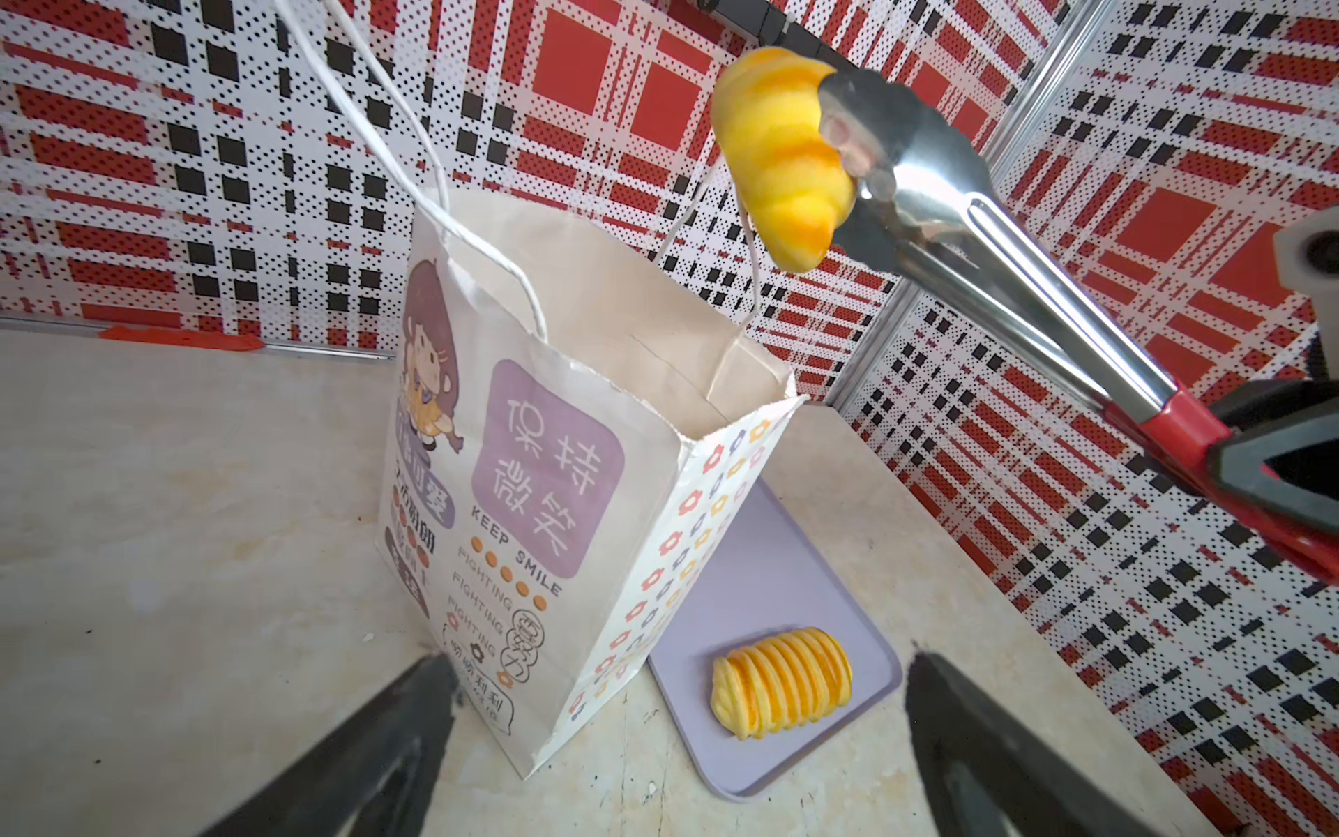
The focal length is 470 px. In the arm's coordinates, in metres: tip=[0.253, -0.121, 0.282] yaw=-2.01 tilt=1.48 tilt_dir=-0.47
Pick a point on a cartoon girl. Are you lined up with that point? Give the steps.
Cartoon girl: pixel (429, 376)
Where the gripper would land, going straight down: below the image
Error right in the image ≈ -0.109 m
Error up in the image ≈ 0.161 m
Image right, in the arm's axes = (cos(yaw), sin(yaw)) = (cos(-2.01), sin(-2.01)) = (-0.425, -0.905)
Image up, in the arm's axes = (-sin(yaw), cos(yaw)) = (0.905, -0.425)
Move = error right * image right + error up * image up = -0.109 * (-0.425, -0.905) + 0.161 * (0.905, -0.425) = (0.192, 0.030) m
Goal = tip + move = (0.253, -0.121) + (0.192, 0.030) = (0.445, -0.091) m
Length of the move = sqrt(0.192^2 + 0.030^2) = 0.194 m
Lined up (within 0.02 m)? 0.194 >= 0.02, so no
